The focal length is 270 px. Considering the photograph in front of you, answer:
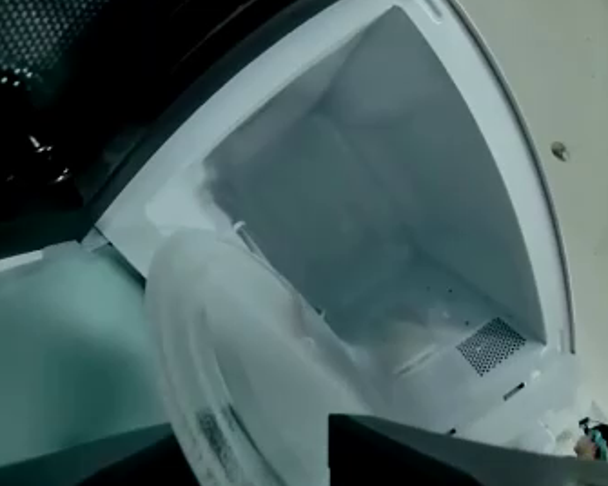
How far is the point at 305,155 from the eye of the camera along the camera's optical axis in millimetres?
379

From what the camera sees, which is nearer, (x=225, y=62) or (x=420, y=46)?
(x=225, y=62)

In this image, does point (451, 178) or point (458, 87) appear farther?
point (451, 178)

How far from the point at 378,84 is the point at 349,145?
175 millimetres

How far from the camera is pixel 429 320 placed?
0.994 feet

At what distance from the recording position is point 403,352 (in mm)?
288

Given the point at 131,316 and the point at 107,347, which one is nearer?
the point at 107,347

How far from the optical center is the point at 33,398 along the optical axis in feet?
0.201

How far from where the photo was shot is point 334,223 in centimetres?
40.9

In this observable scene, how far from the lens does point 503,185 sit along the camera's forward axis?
150mm

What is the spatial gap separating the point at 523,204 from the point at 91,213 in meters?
0.241

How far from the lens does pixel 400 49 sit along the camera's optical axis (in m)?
0.144

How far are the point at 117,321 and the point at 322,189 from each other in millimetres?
321

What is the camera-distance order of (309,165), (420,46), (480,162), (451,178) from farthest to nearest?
(309,165) → (451,178) → (480,162) → (420,46)

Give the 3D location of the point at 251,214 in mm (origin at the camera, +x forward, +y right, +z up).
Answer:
(389, -75, 41)

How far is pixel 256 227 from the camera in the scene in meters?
0.393

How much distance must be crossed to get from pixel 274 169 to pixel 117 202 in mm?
275

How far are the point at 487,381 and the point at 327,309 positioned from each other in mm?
268

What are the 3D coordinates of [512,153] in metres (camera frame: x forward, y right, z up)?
(0.143, 0.123, 0.056)

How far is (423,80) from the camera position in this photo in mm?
151

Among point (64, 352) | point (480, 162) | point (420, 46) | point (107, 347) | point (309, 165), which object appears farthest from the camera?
point (309, 165)

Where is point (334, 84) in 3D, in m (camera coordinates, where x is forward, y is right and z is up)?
(0.259, 0.032, 0.158)

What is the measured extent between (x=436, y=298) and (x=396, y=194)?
149 millimetres
